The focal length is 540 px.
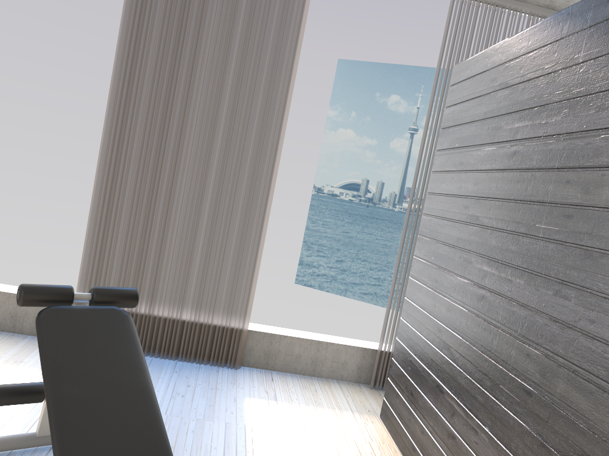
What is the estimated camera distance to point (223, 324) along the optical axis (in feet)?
11.8

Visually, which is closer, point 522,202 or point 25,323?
point 522,202

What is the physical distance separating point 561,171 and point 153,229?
246 centimetres

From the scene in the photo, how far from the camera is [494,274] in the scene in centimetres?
223

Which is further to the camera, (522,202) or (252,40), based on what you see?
(252,40)

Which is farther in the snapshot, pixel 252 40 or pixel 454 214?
pixel 252 40

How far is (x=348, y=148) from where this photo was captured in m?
34.0

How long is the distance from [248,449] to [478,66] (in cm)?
223

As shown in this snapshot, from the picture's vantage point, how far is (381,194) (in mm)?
33132

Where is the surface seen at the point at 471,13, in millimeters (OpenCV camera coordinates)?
(1108, -1428, 3586)

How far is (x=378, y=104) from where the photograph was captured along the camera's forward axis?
1309 inches

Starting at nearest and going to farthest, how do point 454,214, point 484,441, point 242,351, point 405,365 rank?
point 484,441 → point 454,214 → point 405,365 → point 242,351

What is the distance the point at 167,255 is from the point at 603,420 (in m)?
2.66

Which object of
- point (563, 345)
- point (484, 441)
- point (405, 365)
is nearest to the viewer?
point (563, 345)

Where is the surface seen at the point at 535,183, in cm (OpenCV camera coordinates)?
(88, -17, 205)

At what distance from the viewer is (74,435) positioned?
63.4 inches

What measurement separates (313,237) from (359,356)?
102 ft

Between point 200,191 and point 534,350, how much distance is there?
228 cm

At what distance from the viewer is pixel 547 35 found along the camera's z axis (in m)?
2.16

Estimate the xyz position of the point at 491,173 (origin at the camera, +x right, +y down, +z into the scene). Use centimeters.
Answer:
(84, -24, 242)

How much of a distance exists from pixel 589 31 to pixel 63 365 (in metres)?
2.12

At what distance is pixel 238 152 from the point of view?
11.4 feet

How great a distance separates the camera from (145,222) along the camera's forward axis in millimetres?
3473
